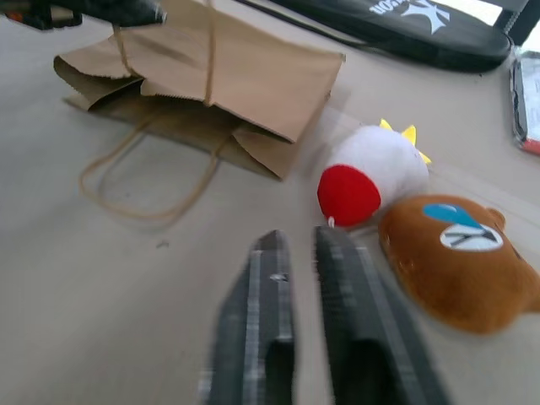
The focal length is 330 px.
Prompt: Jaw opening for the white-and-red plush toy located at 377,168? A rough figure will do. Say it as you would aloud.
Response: six centimetres

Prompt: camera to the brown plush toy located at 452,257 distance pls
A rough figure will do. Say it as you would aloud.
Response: nineteen centimetres

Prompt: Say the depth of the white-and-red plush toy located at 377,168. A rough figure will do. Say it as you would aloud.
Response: twenty-three centimetres

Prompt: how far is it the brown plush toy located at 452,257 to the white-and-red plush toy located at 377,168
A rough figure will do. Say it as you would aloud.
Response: eight centimetres

